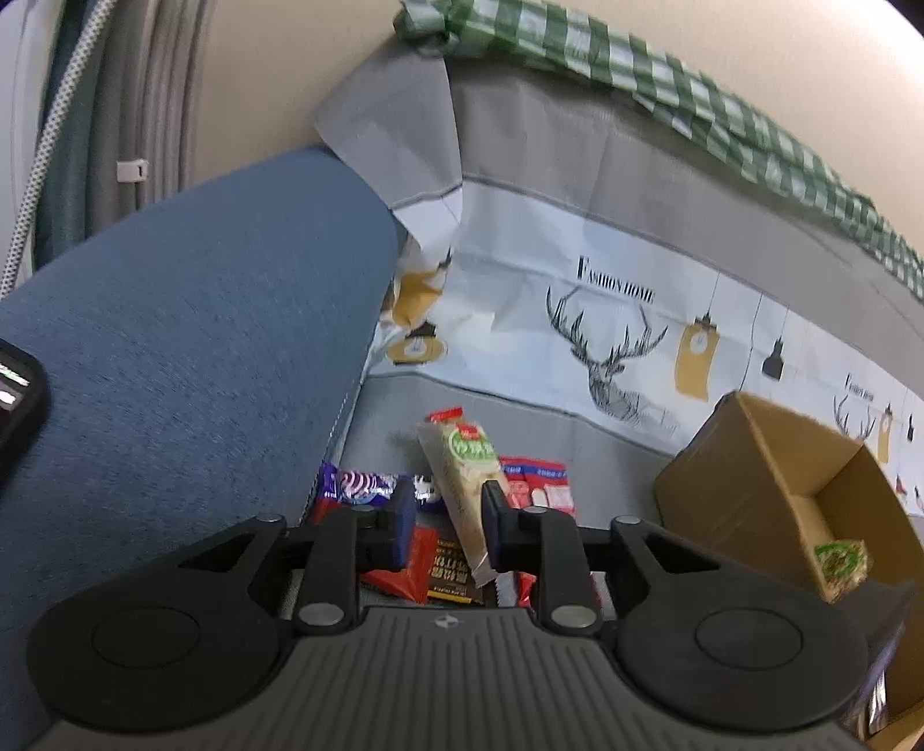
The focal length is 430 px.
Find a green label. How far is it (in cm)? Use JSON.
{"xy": [466, 449], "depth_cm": 29.8}
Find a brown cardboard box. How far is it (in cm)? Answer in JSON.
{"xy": [765, 483], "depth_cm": 24.3}
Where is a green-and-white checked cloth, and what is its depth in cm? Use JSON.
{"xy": [550, 34], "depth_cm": 37.8}
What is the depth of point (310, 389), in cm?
20.6
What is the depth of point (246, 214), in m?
0.23
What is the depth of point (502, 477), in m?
0.29
